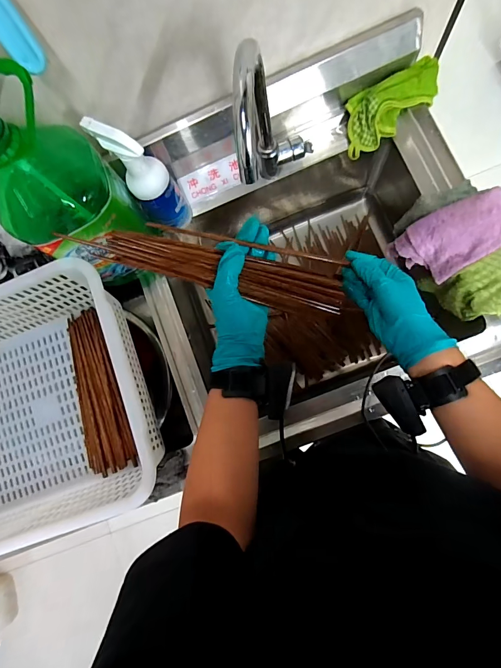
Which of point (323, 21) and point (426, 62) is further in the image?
point (426, 62)

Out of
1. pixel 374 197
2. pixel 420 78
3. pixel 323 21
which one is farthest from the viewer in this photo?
pixel 374 197

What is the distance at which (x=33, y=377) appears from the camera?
0.65 m

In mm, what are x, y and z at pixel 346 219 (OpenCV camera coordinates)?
(243, -289, 877)

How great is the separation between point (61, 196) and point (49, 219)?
0.120ft

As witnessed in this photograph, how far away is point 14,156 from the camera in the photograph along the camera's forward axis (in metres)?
0.40

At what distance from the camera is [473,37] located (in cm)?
146.8

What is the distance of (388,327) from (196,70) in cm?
46.9

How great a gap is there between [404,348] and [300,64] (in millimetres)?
513

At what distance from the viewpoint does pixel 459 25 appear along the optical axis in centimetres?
149.3

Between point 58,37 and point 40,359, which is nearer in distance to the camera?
point 58,37

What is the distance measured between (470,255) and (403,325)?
0.31 meters

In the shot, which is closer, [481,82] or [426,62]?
[426,62]

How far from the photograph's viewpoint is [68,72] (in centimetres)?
46.8

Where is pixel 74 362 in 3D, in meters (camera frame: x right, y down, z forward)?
(-0.321, 0.052, 0.634)

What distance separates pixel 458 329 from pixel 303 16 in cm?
58.8

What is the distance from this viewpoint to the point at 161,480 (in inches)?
23.63

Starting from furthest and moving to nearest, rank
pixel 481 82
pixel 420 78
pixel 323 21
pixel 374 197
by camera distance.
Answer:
pixel 481 82 > pixel 374 197 > pixel 420 78 > pixel 323 21

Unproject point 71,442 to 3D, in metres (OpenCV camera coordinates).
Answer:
(-0.326, 0.197, 0.633)

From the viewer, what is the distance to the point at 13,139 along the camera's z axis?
1.278 feet

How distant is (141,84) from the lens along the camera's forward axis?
524 mm

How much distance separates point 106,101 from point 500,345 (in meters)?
0.74

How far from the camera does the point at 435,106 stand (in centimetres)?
170.3
